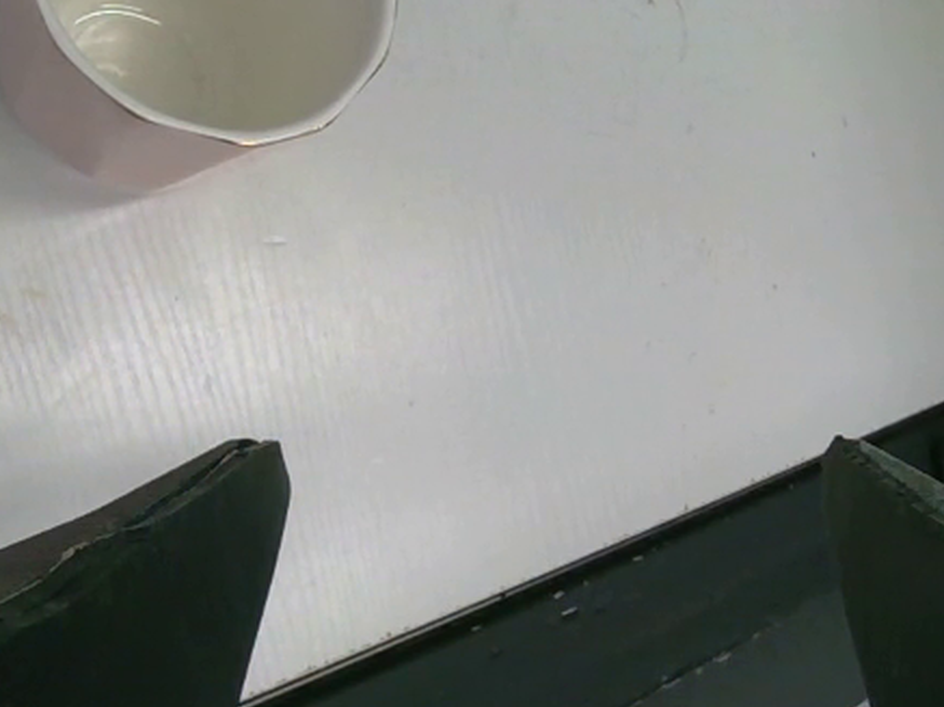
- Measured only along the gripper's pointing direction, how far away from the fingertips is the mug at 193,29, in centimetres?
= 18.8
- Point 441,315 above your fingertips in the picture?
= yes
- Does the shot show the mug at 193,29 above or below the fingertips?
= above
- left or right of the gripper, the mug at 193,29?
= left
